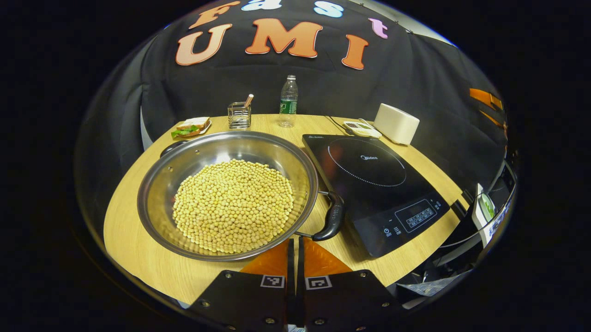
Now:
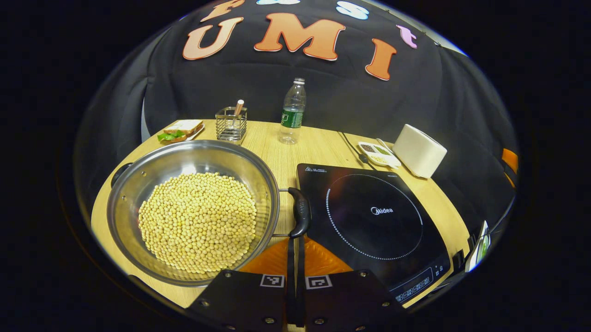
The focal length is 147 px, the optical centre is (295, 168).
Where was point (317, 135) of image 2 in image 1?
[308, 120]
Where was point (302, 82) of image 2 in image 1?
[293, 78]
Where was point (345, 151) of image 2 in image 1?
[333, 128]
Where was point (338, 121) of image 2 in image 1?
[324, 107]
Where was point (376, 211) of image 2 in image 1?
[365, 158]
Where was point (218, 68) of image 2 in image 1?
[214, 72]
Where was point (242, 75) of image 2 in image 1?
[236, 76]
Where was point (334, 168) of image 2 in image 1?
[329, 135]
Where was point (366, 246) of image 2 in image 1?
[364, 175]
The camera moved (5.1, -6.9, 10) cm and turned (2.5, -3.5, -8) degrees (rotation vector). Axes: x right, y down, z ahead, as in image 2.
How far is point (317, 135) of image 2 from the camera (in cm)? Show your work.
In image 1: (308, 120)
Lens distortion: too large to triangulate
Estimated depth ~ 56.9 cm
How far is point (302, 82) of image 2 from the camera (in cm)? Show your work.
In image 1: (293, 78)
Lens distortion: too large to triangulate
Estimated depth ~ 34.3 cm
